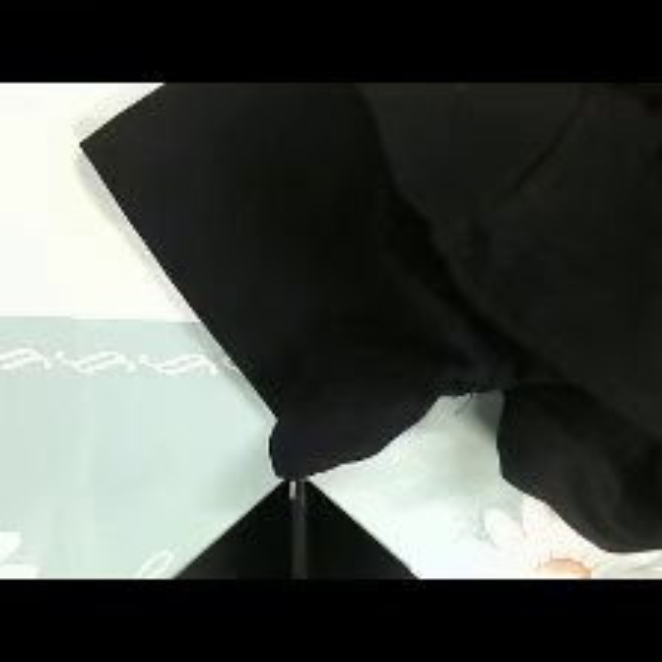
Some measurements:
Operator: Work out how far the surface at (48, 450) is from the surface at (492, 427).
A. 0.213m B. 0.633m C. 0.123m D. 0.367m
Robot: A
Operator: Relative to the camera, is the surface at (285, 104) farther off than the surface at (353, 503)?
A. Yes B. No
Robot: B
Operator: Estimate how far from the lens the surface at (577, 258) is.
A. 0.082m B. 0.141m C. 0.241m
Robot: C
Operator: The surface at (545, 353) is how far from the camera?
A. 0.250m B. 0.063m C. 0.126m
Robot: A
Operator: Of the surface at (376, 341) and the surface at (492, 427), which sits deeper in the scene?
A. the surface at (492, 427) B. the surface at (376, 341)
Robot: A
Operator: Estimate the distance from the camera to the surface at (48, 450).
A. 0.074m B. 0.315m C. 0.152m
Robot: B
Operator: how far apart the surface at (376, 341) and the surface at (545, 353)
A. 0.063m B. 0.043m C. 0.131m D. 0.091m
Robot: A
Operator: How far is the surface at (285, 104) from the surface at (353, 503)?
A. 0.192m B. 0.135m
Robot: A
